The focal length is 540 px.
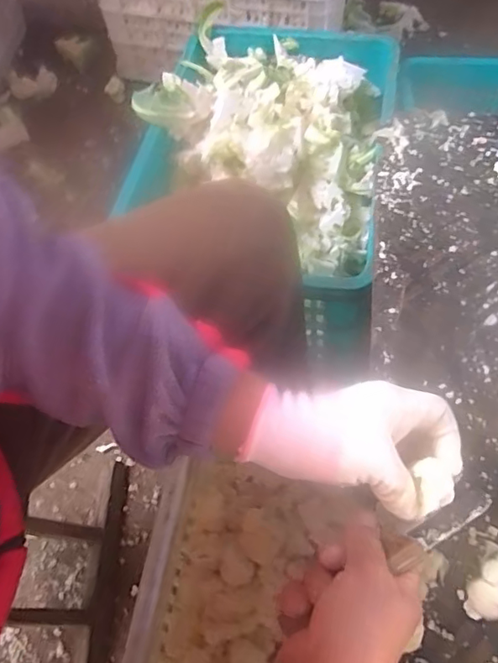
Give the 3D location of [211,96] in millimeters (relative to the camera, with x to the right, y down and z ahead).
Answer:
(-52, -364, 839)

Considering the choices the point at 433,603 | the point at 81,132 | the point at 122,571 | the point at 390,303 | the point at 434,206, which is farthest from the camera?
the point at 81,132

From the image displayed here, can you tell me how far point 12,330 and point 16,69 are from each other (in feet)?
4.304

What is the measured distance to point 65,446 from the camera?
474 millimetres

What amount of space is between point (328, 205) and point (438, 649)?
2.004 ft

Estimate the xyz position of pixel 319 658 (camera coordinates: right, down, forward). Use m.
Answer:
(0.038, 0.167, 0.277)

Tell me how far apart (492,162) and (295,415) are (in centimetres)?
45.8

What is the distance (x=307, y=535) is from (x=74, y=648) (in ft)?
1.172

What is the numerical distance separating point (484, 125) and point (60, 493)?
774 mm

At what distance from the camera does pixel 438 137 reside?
0.641 m

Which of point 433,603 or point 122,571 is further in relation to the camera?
point 122,571

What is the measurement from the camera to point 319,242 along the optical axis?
83.0 cm

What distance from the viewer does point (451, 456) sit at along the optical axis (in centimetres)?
34.6

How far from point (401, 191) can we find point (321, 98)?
1.051 ft

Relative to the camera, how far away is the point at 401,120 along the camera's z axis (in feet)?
2.175

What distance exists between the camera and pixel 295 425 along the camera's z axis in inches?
12.98

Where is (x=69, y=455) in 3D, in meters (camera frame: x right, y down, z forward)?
(-0.146, 0.103, 0.473)

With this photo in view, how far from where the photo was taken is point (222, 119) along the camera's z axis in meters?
0.813

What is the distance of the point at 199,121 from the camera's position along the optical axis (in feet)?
2.718

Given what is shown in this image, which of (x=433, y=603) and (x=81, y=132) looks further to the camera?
(x=81, y=132)

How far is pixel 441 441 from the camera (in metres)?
0.347

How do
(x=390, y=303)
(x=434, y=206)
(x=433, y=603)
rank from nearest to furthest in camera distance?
(x=433, y=603)
(x=390, y=303)
(x=434, y=206)

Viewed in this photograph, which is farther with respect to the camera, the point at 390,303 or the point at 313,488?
the point at 313,488
